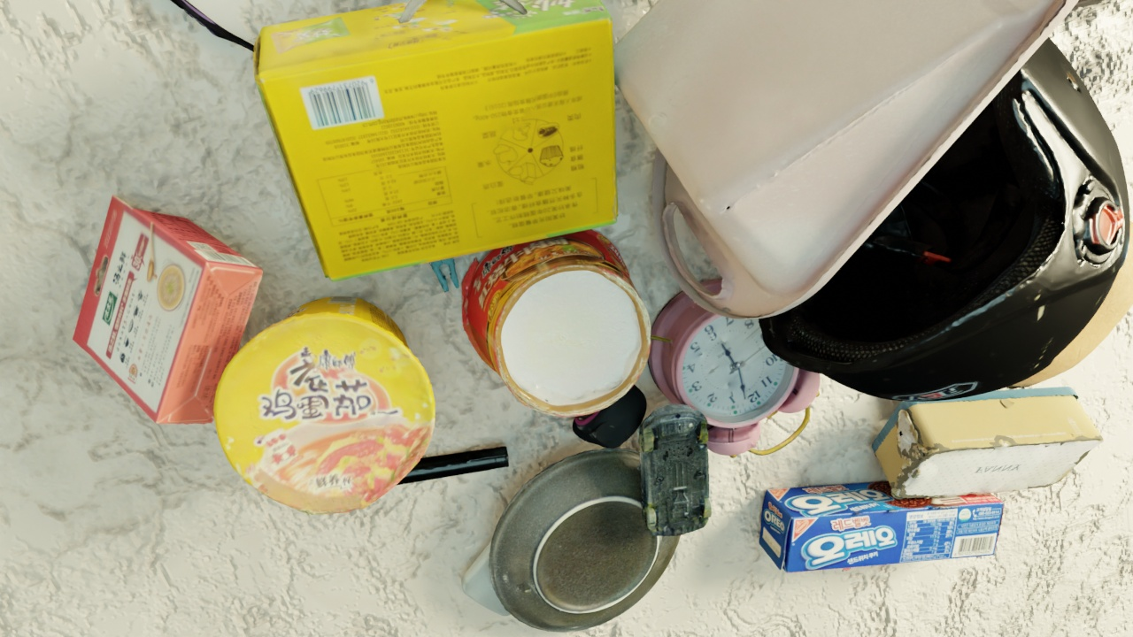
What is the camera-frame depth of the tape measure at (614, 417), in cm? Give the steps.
Opposite edges: (576, 435), (645, 396)
Physical span across the view: about 6.3 cm
Span in the image = sqrt((645 - 576)^2 + (435 - 396)^2) = 79 px
Focal length: about 810 px
Distance from the camera = focal length * physical span / span in the image = 810 * 6.3 / 79 = 64.6 cm
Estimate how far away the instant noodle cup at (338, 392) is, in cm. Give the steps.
Opposite edges: (213, 405), (435, 405)
Physical span across the view: about 15.7 cm
Span in the image = 435 - 213 = 222 px
Distance from the camera = focal length * physical span / span in the image = 810 * 15.7 / 222 = 57.3 cm
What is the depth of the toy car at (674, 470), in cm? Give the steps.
Opposite edges: (672, 404), (676, 535)
Physical span across the view: about 10.4 cm
Span in the image = sqrt((676 - 672)^2 + (535 - 404)^2) = 131 px
Distance from the camera = focal length * physical span / span in the image = 810 * 10.4 / 131 = 64.3 cm
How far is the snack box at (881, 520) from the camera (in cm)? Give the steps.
Opposite edges: (759, 532), (1001, 514)
Physical span across the view: about 21.6 cm
Span in the image = sqrt((1001 - 759)^2 + (532 - 514)^2) = 243 px
Distance from the camera = focal length * physical span / span in the image = 810 * 21.6 / 243 = 72.0 cm
